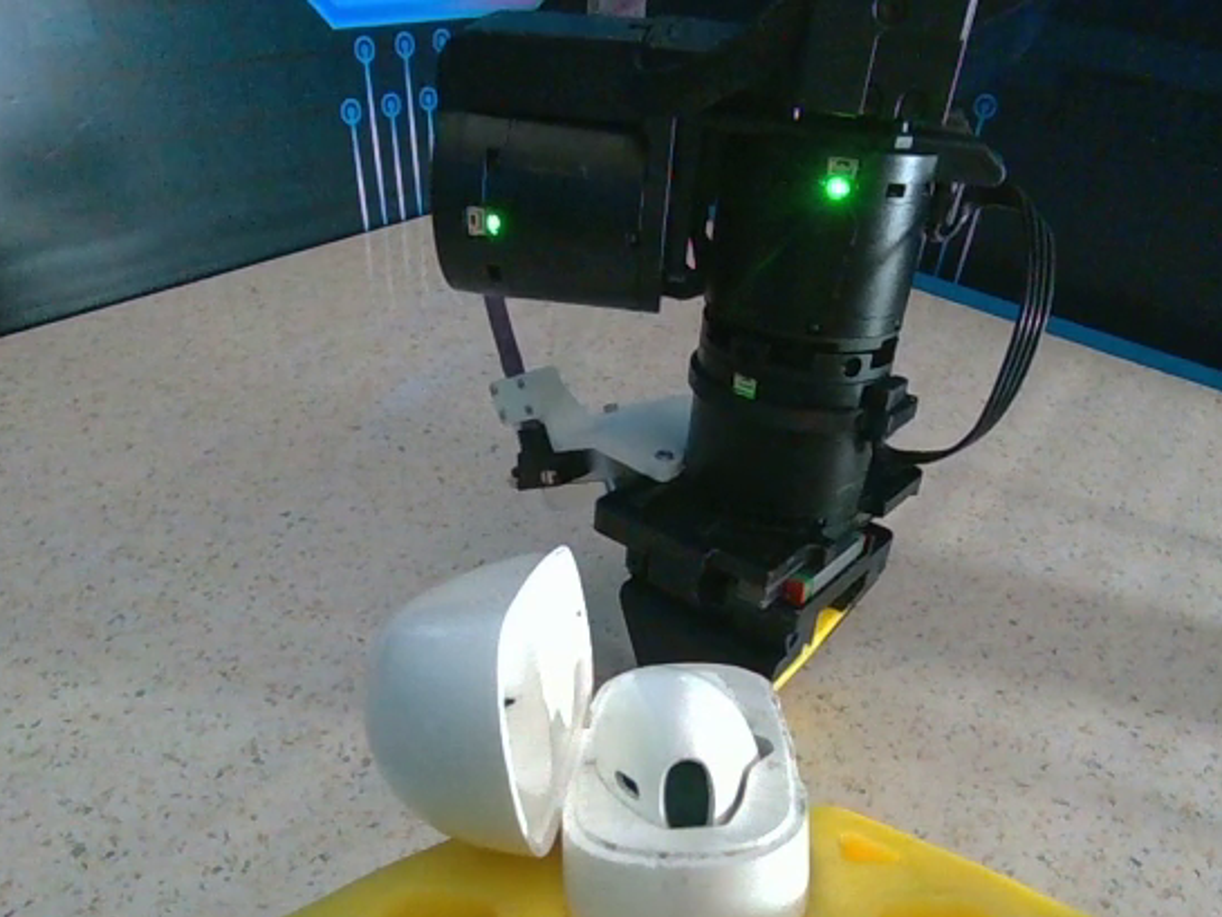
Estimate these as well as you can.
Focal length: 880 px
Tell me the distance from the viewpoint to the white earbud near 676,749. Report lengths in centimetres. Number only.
6.7
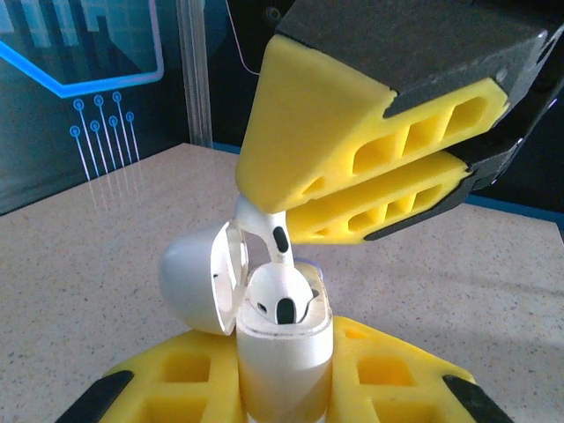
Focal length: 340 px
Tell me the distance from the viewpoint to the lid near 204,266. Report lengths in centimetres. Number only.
6.4
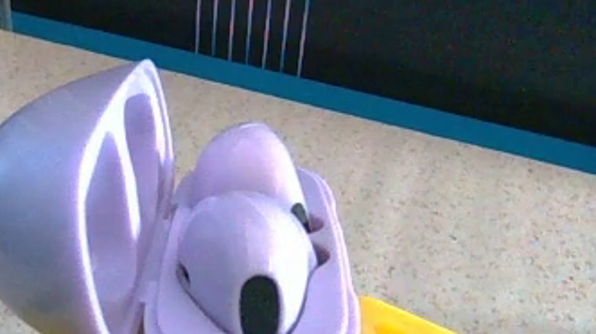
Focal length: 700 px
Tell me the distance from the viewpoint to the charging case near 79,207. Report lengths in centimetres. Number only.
5.7
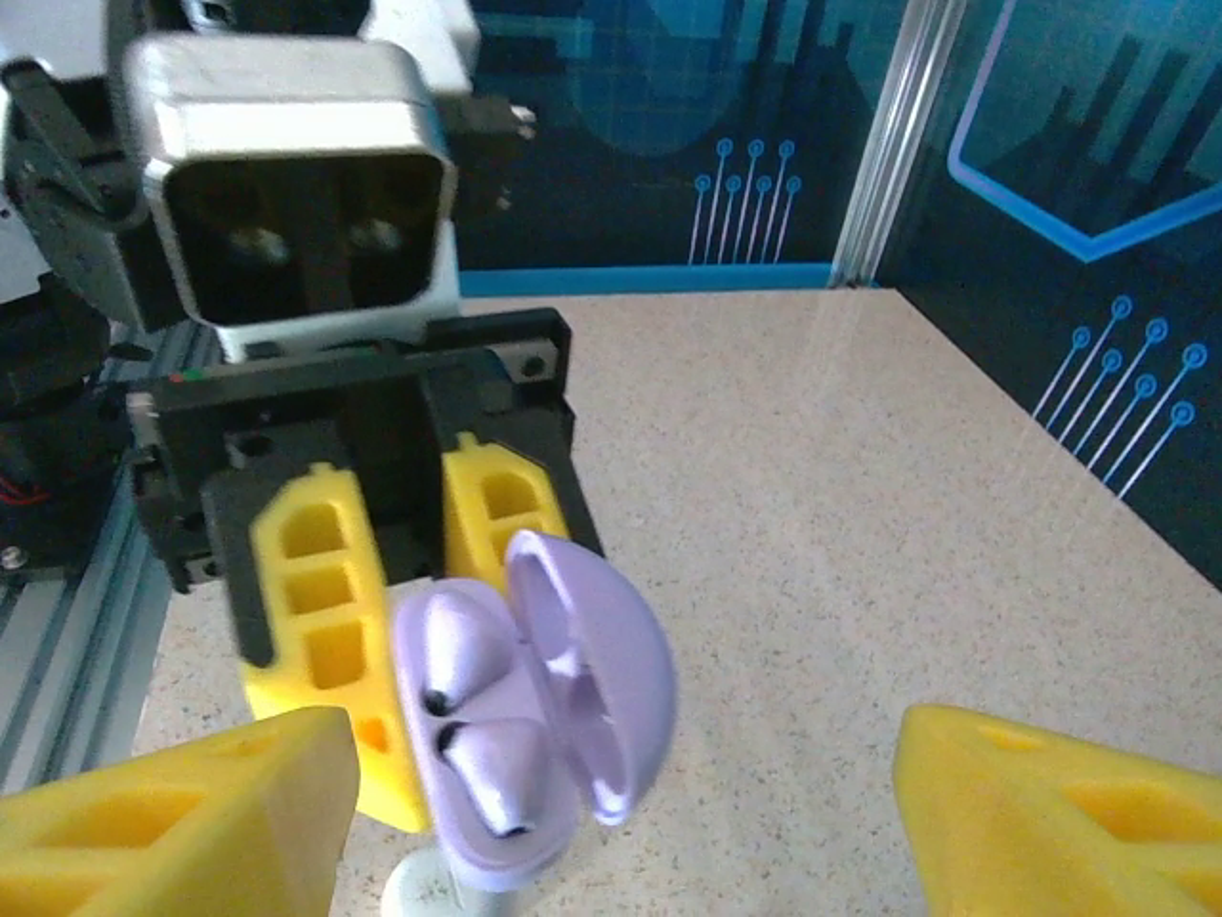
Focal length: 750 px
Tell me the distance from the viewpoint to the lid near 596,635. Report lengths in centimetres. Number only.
11.1
